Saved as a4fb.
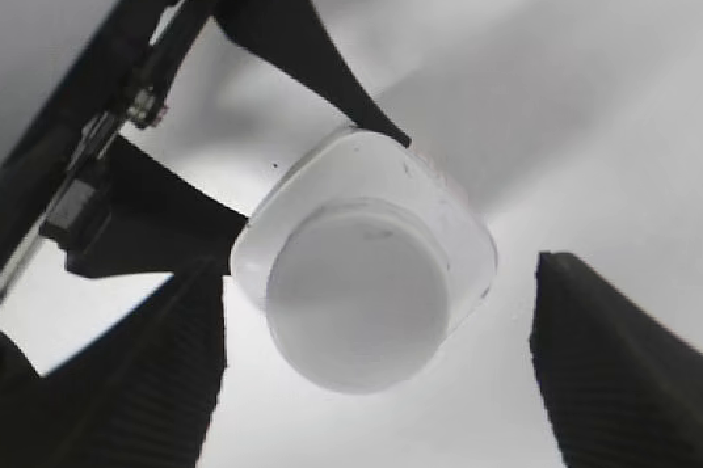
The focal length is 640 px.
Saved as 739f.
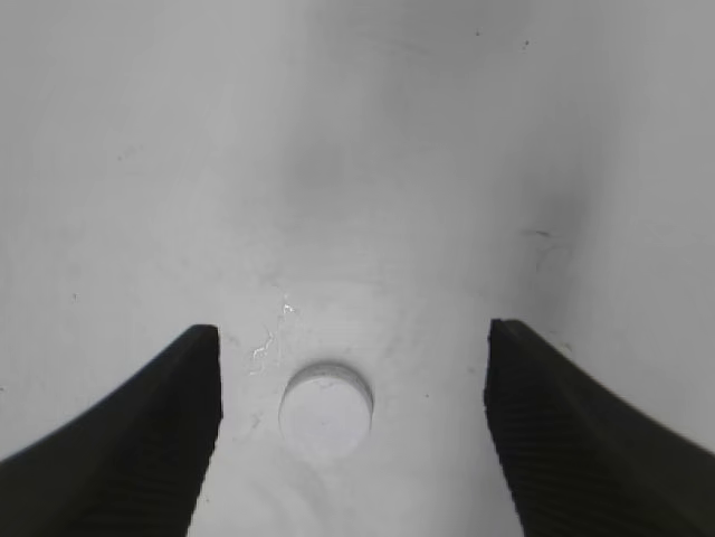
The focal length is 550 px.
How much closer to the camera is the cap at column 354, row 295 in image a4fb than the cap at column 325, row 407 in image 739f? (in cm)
9.7
